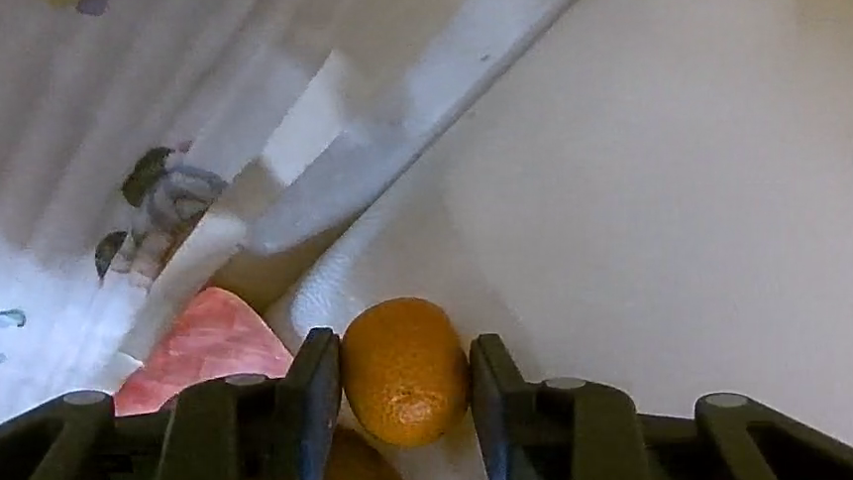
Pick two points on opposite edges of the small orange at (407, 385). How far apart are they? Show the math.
Actual size ≈ 2.9 cm
Endpoints: (388, 301), (421, 447)
Apparent size = √((421 - 388)² + (447 - 301)²) = 150 px
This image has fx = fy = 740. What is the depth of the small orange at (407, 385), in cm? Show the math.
Depth = focal length · actual size / apparent size = 740 · 2.9 / 150 = 14.3 cm
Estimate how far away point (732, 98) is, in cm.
17.0
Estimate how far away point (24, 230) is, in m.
0.13
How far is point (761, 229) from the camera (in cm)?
15.5
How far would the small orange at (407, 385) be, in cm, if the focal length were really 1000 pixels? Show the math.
Depth = focal length · actual size / apparent size = 1000 · 2.9 / 150 = 19.3 cm
